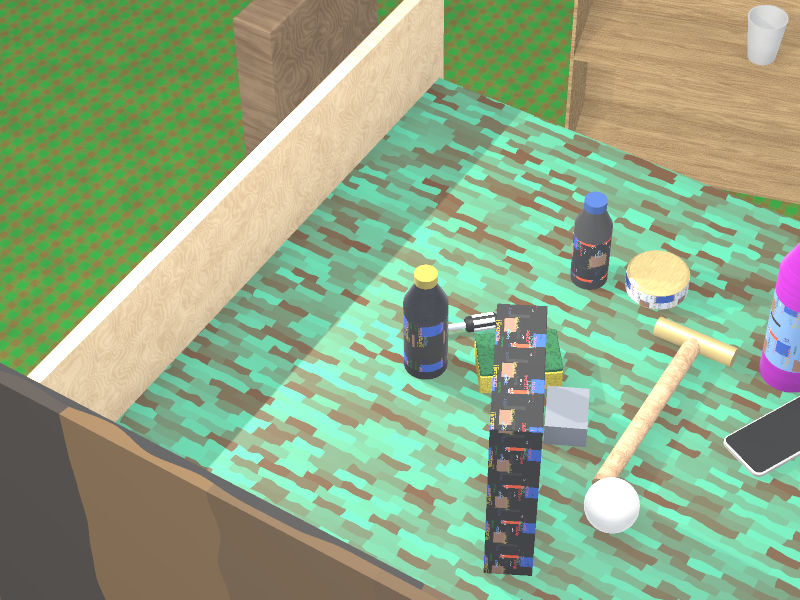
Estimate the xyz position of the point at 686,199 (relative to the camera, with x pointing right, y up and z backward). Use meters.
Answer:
(0.407, 0.143, -2.582)

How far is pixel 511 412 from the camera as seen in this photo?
1970 millimetres

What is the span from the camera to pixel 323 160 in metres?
2.537

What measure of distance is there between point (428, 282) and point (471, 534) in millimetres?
313

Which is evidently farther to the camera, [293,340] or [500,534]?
[293,340]

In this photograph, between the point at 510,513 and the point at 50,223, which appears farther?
the point at 50,223

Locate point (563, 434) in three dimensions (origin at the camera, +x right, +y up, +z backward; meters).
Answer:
(0.204, -0.168, -2.268)

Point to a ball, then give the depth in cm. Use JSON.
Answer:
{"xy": [611, 505], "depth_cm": 214.6}

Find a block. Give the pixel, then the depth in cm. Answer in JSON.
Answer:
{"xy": [566, 416], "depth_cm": 226.9}

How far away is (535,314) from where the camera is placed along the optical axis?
206.7cm

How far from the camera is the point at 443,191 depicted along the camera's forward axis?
2598mm

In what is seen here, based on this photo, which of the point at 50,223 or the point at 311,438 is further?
the point at 50,223

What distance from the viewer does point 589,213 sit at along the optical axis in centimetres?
238.0

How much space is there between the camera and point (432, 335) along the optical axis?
229.8cm

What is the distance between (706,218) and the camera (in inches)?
100.63

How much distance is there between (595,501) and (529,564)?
0.109 meters

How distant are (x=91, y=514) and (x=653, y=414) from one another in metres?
0.776

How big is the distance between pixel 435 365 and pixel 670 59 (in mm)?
1615

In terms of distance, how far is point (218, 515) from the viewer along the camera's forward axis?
169.1cm
